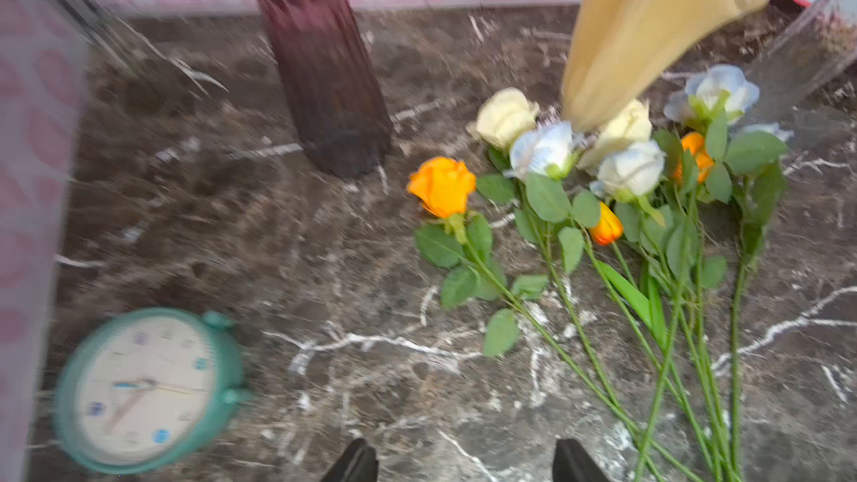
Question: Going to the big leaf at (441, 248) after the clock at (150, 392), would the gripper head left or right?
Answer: right

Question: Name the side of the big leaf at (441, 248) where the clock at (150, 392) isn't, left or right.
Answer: right

